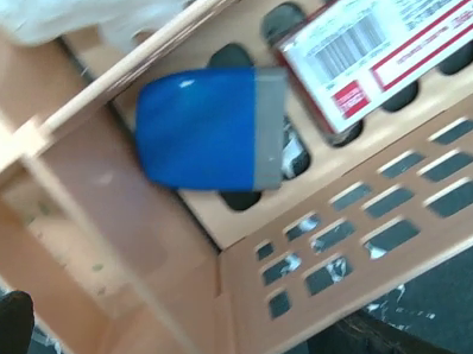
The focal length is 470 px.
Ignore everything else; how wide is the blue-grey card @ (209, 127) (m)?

~0.054 metres

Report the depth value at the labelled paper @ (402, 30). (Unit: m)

~0.165 metres

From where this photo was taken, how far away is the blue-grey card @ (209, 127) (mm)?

~169 millimetres

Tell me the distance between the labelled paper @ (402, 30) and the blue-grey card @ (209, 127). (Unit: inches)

~3.0 inches

